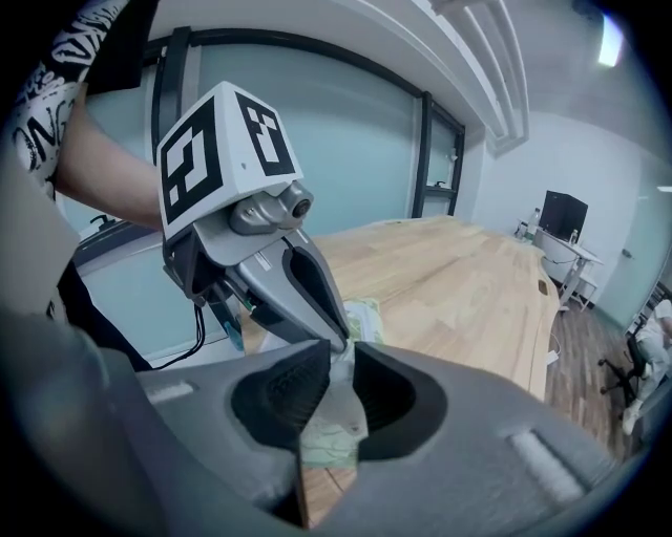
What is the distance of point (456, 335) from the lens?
0.20 metres

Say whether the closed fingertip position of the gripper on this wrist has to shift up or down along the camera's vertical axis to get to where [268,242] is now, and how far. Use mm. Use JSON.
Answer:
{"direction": "up", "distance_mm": 69}

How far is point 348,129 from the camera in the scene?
81.5cm

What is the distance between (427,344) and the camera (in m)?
0.20

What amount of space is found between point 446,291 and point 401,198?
126.9 cm

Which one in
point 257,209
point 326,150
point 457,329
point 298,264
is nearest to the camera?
point 257,209

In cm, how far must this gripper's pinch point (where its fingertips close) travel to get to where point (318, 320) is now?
2.0

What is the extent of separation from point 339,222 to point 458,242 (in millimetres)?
749

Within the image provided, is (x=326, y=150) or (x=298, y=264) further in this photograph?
(x=326, y=150)

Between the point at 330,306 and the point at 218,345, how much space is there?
4.161 ft

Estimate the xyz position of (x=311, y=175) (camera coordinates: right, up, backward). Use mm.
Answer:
(-160, 512, -846)

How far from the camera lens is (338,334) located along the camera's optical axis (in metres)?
0.13

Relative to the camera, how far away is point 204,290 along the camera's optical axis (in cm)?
11.7

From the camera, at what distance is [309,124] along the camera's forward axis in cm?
69.9

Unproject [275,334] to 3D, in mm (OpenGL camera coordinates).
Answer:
(-51, -56, -116)

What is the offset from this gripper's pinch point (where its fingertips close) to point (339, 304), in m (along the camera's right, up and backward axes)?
(0.008, 0.014, -0.042)

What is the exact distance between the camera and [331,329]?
126 mm

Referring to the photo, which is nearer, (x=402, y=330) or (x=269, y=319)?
(x=269, y=319)

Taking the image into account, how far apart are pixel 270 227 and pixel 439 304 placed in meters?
0.30

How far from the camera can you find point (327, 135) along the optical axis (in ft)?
2.55

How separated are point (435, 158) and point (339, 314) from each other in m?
1.99

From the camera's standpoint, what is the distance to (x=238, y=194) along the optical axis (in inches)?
2.66

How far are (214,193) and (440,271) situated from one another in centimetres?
45.2

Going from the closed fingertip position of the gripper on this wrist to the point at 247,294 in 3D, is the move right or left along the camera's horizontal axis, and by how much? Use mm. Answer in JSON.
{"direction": "left", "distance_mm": 64}

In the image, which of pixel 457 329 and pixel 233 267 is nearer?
pixel 233 267

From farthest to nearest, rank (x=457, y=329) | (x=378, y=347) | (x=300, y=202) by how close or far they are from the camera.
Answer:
(x=457, y=329), (x=300, y=202), (x=378, y=347)

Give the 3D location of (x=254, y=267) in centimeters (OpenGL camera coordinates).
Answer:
(-5.8, -0.3, -10.2)
